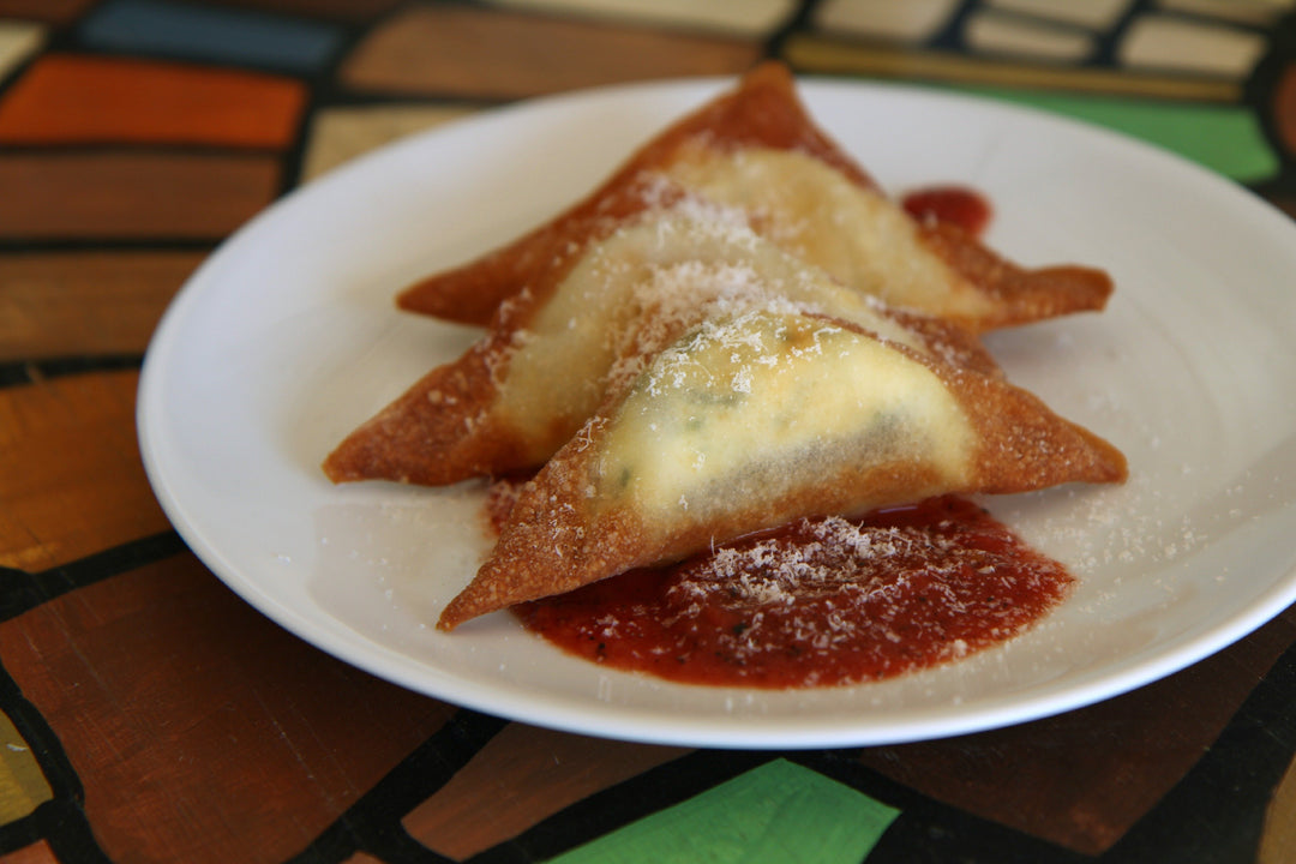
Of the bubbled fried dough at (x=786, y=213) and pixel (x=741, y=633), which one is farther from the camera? the bubbled fried dough at (x=786, y=213)
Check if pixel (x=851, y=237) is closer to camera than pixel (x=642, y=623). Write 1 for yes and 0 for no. 0
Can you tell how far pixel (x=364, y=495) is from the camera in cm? 29.8 centimetres
